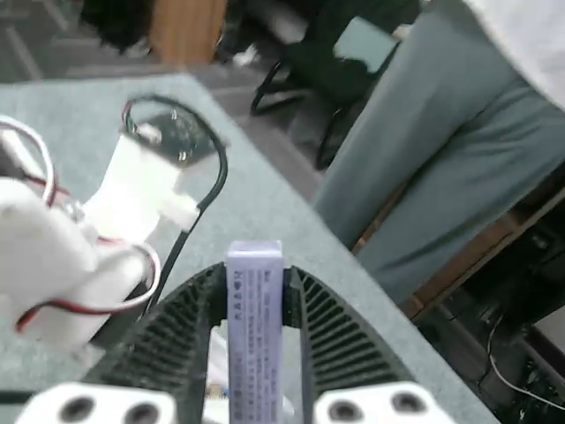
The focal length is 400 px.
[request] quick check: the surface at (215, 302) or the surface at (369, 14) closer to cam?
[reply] The surface at (215, 302) is closer.
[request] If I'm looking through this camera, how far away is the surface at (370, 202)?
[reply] Somewhere near 79.6 cm.
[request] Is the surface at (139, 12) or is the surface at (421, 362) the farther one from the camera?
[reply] The surface at (139, 12), by depth.
